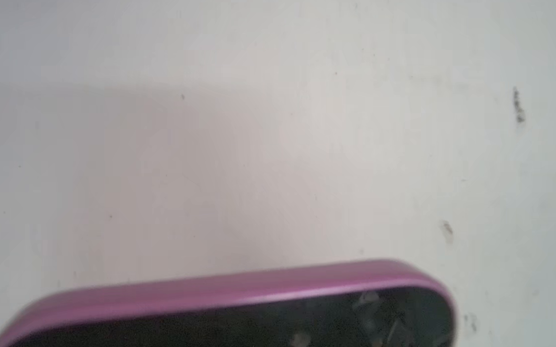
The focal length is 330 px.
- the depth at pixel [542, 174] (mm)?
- 139 mm.
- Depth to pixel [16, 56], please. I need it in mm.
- 137 mm.
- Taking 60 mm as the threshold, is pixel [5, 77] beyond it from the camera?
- Yep.
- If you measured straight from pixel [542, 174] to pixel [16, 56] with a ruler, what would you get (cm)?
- 21.1 cm.
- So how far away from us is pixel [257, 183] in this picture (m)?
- 0.128 m.
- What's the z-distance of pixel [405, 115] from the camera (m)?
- 0.141 m.
